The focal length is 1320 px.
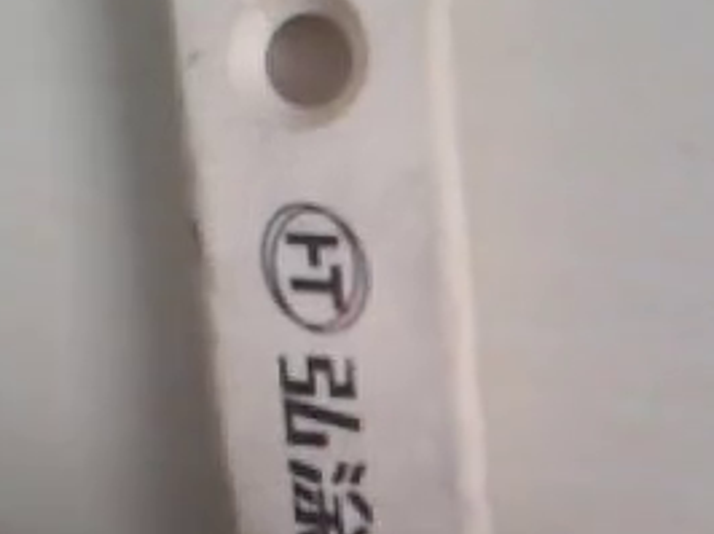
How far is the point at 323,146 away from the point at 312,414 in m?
0.024

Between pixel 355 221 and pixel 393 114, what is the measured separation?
0.010m

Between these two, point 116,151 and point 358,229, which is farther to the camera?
point 116,151

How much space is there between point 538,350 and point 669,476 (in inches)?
0.69

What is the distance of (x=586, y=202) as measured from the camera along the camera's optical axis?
0.428ft

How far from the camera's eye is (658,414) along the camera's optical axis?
0.129 m

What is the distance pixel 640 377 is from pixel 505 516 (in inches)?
0.76

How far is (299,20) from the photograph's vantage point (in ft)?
0.407

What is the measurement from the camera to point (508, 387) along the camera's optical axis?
132 millimetres

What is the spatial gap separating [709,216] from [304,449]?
0.147ft

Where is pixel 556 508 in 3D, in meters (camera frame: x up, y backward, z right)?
(-0.024, -0.131, 0.020)

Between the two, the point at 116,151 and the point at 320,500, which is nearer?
the point at 320,500

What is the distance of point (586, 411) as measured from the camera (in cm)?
13.1

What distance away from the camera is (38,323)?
142 millimetres

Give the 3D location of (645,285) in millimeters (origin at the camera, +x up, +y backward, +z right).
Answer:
(-2, -129, 28)

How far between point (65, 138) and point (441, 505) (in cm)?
5.7

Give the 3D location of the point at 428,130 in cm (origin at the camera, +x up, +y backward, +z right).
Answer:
(1.2, -12.0, 0.6)

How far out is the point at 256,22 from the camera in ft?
0.403

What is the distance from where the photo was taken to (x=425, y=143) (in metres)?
0.119

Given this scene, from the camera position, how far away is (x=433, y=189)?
11.9 centimetres
